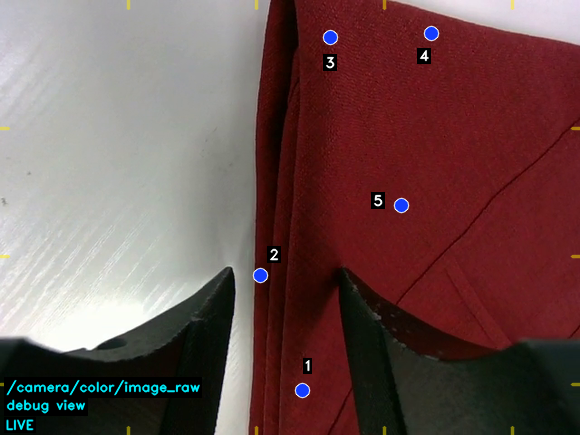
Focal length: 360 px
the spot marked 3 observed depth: 13.2 centimetres.
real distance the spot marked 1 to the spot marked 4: 17.3 centimetres.
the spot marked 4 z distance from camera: 15.1 centimetres.
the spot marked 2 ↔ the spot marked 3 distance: 10.0 centimetres.
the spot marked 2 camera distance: 15.5 centimetres.
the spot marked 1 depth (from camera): 17.0 centimetres.
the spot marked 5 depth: 17.0 centimetres.
